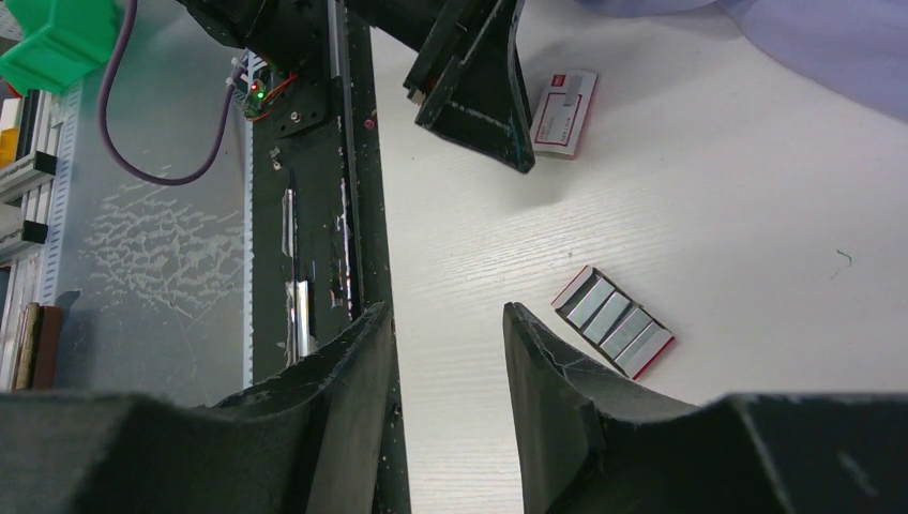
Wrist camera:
Approach-axis distance from fingertips to the red-and-white box at (559, 118), please. In metres, please. Digits only.
0.229
Please report the left/right offset of the purple cloth at (836, 40) from the gripper. In metres, please. Digits only. Positive means right.
0.230
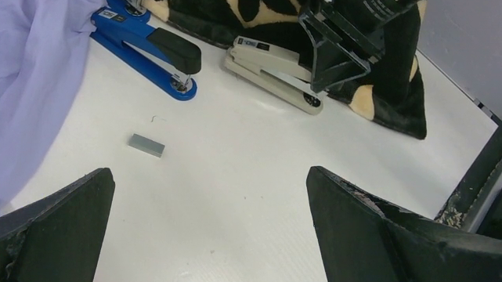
Approach-axis distance from fingertips to the blue stapler at (161, 56), please. In metres, please. Digits only.
0.228
Please report the left/right offset of the blue stapler at (161, 56) from the gripper. In metres, please. Digits only. Positive means right.
-0.056
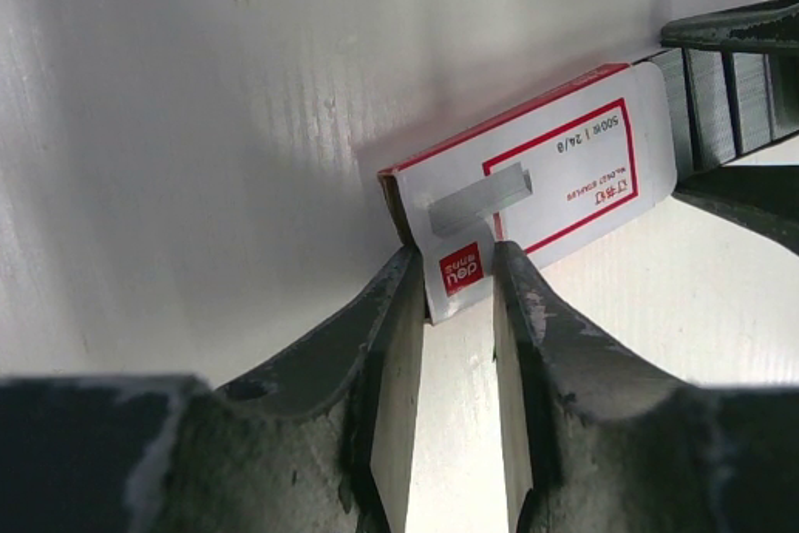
Approach-axis distance from fingertips to the red-and-white box at (550, 173), please. In metres, please. Digits only.
0.015
Please report the left/right offset of the red-and-white box at (550, 173) from the gripper. In metres, please. Digits only. Positive means right.
0.022
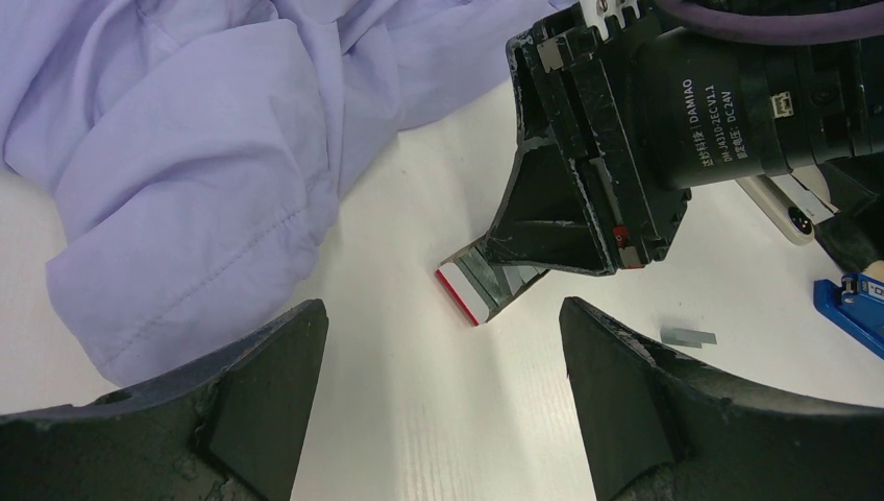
Approach-axis distance from fingertips to the purple cloth at (200, 114), please. In metres, please. Digits only.
0.058
Please report the left/right offset of the purple cloth at (200, 114) from the gripper. In metres, please. Digits only. Use signs: + is right.
-0.086
